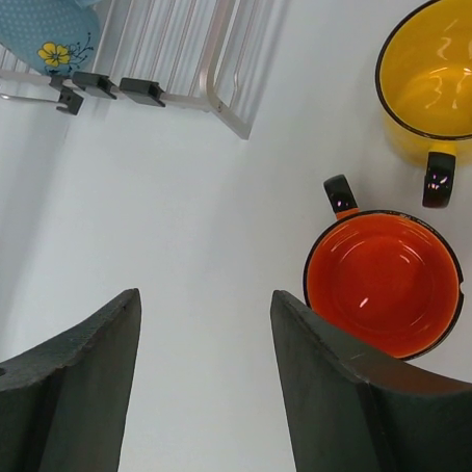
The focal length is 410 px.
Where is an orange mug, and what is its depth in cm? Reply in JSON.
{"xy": [383, 276], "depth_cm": 30.2}
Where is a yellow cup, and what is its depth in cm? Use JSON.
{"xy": [456, 72], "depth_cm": 28.7}
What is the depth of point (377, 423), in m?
0.056
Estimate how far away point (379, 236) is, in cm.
29.9
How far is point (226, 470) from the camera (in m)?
0.352
